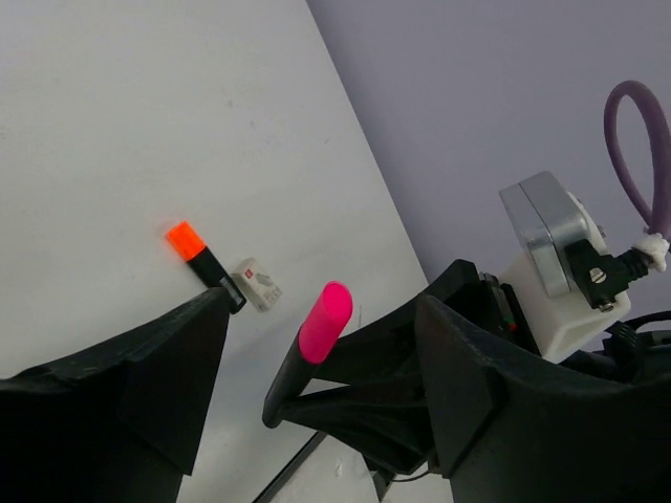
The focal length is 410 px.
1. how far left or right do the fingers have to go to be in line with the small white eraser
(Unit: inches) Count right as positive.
-3.1
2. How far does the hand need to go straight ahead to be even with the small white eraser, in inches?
6.9
